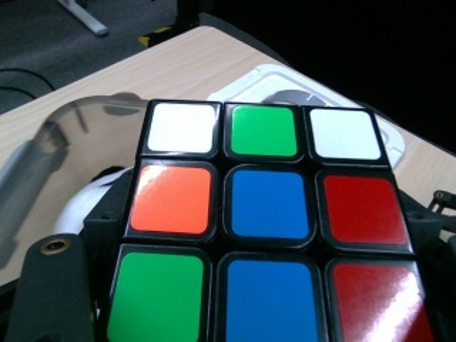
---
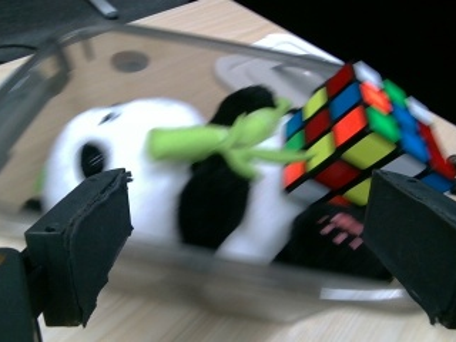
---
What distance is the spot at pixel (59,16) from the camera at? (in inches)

~64.2 inches

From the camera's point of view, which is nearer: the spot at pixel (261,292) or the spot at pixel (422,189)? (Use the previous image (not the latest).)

The spot at pixel (261,292)

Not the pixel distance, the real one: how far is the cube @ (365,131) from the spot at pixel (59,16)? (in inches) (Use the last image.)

~77.4 inches

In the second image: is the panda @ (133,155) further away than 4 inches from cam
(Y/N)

Y

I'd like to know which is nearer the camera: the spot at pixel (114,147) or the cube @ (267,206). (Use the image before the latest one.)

The cube @ (267,206)

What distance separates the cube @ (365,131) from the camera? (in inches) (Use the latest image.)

~4.9 inches

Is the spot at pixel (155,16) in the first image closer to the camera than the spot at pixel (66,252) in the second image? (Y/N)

N

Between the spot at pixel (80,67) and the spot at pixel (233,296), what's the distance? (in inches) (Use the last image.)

~7.4 inches

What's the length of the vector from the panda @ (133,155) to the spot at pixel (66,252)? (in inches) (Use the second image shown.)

~4.3 inches

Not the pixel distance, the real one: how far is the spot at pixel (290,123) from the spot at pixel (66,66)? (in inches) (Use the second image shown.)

~6.1 inches

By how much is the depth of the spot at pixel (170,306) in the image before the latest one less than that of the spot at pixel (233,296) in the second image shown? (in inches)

5.1 inches

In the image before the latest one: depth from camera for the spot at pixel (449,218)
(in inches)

~11.0 inches

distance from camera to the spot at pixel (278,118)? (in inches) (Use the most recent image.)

~8.3 inches

